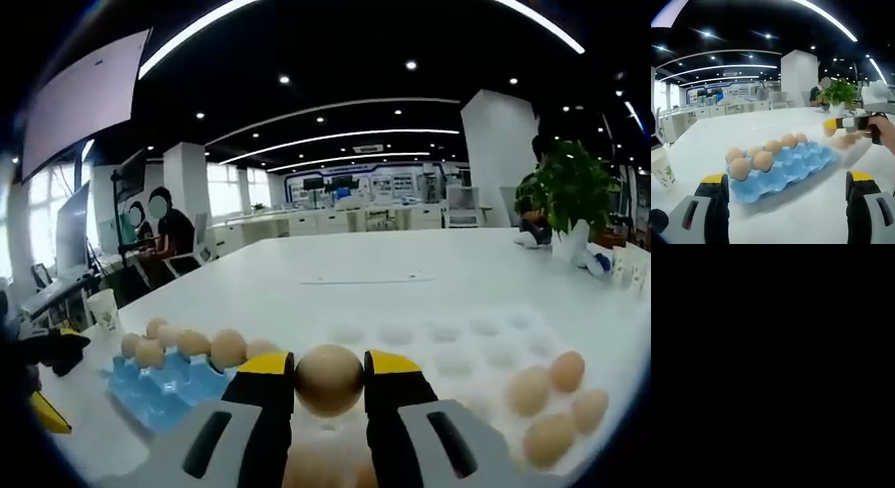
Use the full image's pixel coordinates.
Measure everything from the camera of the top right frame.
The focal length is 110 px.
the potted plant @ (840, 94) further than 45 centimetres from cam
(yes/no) yes
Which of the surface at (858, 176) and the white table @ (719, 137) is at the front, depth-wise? the surface at (858, 176)
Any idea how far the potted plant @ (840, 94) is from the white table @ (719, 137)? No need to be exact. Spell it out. eighty-eight centimetres
